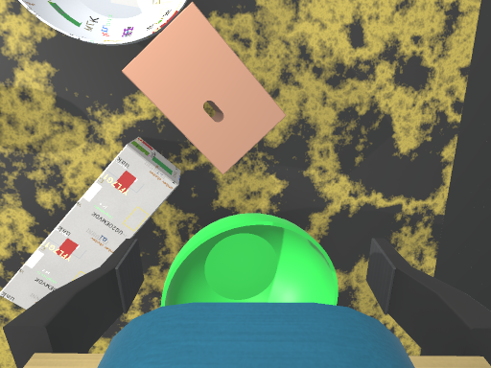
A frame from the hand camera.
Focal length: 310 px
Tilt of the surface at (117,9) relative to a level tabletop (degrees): 0 deg
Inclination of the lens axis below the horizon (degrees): 73 deg
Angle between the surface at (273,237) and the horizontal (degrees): 38 deg
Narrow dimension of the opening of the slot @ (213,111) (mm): 7 mm
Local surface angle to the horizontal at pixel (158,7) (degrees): 43 deg
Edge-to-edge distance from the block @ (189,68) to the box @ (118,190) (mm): 26 mm
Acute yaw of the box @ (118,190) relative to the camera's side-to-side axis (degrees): 47 deg
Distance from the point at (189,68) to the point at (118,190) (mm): 84 mm
